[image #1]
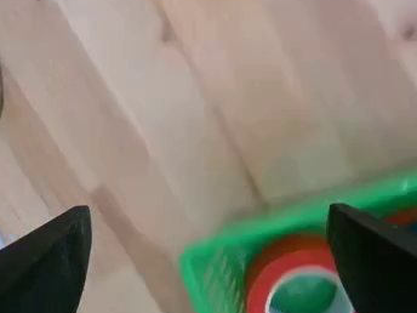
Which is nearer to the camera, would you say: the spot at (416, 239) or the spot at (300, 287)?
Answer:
The spot at (416, 239)
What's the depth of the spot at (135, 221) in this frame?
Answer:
About 225 mm
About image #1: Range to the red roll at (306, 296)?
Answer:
About 214 mm
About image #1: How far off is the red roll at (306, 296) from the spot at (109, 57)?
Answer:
About 166 mm
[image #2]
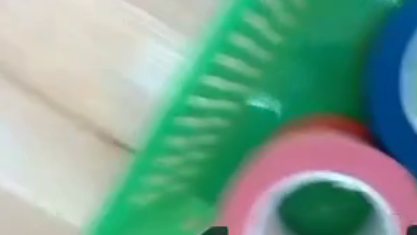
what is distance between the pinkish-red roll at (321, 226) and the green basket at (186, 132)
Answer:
About 65 mm
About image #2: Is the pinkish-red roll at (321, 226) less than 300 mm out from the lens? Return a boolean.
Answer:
True
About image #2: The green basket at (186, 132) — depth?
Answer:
About 189 mm
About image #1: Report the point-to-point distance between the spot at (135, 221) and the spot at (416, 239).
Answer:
About 165 mm
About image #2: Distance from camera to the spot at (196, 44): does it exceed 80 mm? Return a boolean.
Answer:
True
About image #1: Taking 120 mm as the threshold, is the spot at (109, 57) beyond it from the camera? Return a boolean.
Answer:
True
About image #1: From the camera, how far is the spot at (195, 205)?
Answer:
About 222 mm
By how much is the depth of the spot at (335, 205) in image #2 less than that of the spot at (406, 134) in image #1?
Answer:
33 mm
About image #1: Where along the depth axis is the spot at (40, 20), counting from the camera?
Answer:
About 212 mm
